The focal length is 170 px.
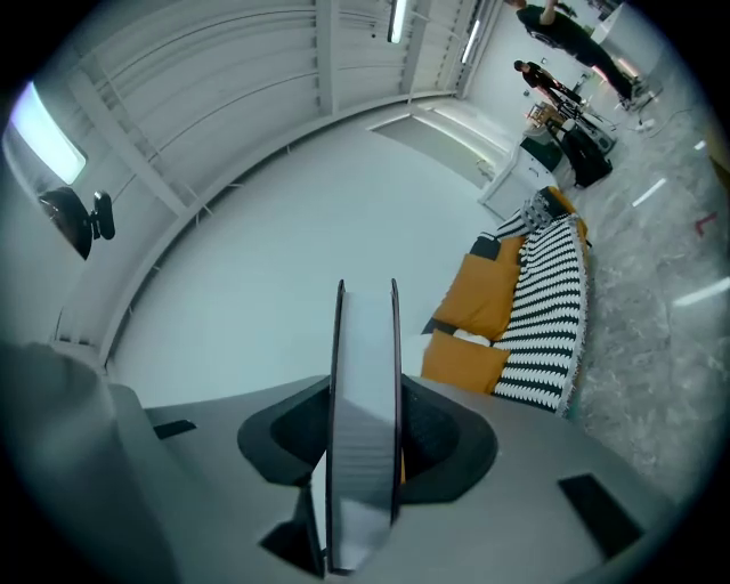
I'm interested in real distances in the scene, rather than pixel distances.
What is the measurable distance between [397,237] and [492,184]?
1.059m

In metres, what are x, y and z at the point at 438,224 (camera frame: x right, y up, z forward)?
(0.576, 0.531, 1.269)

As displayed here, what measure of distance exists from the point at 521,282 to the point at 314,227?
4.521ft

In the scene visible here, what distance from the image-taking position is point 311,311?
3.280 ft

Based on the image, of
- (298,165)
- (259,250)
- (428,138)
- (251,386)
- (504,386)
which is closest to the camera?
(504,386)

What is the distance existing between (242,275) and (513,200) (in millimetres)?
2265

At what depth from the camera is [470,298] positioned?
86.9cm

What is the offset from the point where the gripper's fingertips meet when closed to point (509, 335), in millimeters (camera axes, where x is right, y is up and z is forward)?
(673, -159, 550)

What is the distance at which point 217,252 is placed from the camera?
1.086 meters

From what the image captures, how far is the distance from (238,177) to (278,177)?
0.486 m

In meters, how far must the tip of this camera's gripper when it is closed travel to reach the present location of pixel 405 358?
0.824

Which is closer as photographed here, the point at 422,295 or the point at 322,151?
the point at 422,295

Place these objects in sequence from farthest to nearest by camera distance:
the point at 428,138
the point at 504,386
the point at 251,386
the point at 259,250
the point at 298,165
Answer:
1. the point at 428,138
2. the point at 298,165
3. the point at 259,250
4. the point at 251,386
5. the point at 504,386

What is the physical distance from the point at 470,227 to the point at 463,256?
32.7 cm

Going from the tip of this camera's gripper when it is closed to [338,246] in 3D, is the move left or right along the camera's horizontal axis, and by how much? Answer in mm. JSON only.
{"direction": "left", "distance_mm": 185}

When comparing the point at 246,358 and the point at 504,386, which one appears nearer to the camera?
the point at 504,386

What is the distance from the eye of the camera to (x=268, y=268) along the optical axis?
1.067 m

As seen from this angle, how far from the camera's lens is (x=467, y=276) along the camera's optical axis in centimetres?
95.7

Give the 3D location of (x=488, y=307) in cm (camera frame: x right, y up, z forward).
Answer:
(63.7, -8.8, 78.7)

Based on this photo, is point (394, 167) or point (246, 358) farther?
point (394, 167)

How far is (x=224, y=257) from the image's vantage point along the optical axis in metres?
1.077

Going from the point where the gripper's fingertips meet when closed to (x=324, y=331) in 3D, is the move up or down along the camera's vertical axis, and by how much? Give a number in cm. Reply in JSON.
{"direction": "down", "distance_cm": 18.4}

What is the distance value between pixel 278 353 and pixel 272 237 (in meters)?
0.806

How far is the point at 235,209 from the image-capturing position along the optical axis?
1219 mm

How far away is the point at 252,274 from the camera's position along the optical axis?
1.048 metres

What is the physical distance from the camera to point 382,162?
1477 millimetres

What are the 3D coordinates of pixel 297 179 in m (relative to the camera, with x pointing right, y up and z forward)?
(-0.627, 1.005, 1.343)
